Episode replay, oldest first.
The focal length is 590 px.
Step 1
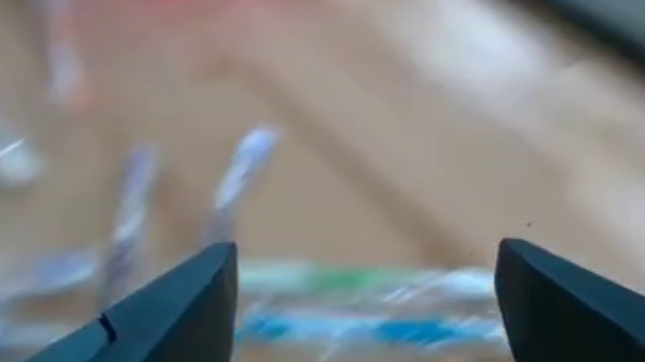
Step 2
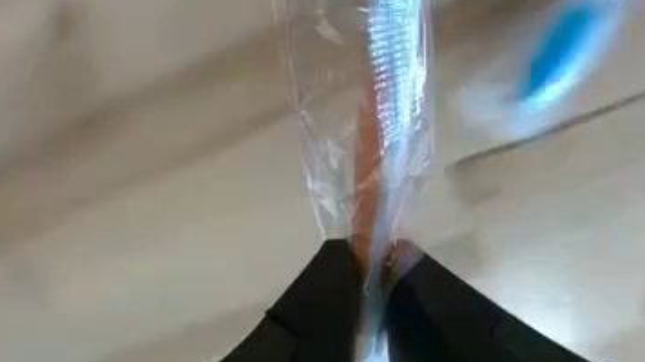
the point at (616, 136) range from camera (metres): 0.16
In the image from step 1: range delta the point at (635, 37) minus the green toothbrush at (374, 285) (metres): 0.13
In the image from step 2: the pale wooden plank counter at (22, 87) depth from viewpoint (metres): 0.15
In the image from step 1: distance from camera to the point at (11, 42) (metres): 0.46
